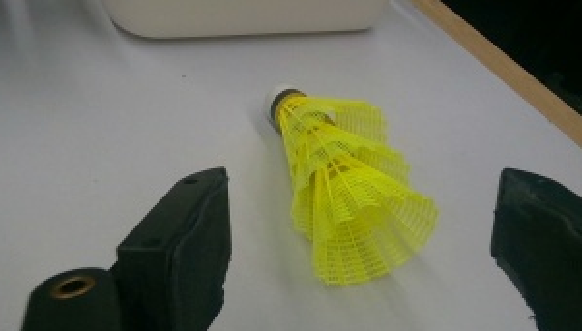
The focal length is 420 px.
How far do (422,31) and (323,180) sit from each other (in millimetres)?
298

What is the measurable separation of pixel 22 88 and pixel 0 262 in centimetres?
11.6

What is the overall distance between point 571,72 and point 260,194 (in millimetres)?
1603

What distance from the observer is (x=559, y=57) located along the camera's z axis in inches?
53.82

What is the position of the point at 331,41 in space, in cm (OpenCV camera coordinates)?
(3.7, -11.0, 37.4)

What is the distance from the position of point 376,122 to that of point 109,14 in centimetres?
21.0

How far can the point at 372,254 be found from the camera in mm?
222

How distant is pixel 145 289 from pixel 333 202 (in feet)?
0.43

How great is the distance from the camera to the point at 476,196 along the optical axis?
27.9 centimetres

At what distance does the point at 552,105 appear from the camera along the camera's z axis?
0.42 m

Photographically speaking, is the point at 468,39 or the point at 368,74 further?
the point at 468,39

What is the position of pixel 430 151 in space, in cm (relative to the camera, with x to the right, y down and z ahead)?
(10.2, -1.0, 30.0)

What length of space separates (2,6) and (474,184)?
349 mm

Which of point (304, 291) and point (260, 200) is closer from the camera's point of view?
point (304, 291)

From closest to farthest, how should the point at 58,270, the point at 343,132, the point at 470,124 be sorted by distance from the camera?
the point at 58,270, the point at 343,132, the point at 470,124

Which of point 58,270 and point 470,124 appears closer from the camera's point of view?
point 58,270

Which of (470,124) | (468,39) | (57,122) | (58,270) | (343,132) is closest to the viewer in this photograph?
(58,270)

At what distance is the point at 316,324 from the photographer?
196 mm

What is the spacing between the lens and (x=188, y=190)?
0.09 meters

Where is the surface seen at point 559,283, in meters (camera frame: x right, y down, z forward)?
(0.050, 0.022, 0.073)

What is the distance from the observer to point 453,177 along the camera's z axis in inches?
11.29

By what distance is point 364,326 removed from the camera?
0.20m

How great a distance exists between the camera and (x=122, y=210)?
21.7 centimetres
